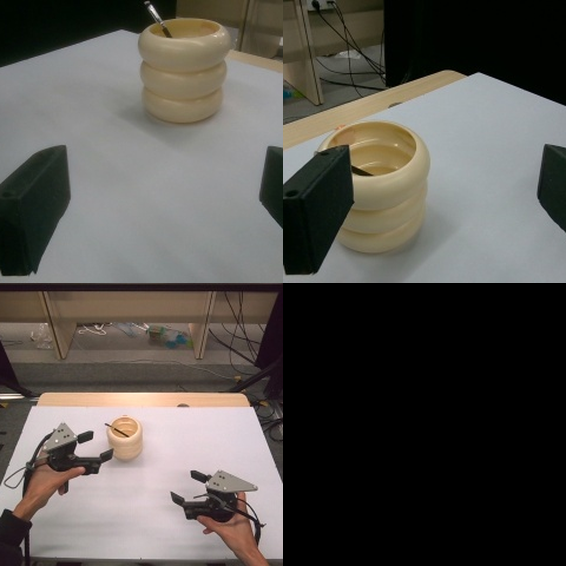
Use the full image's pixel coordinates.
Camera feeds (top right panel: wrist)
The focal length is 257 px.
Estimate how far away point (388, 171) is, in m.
0.28
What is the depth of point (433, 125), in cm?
44.1
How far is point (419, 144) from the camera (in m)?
0.23
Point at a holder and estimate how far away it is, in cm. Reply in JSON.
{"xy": [379, 182], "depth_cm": 19.5}
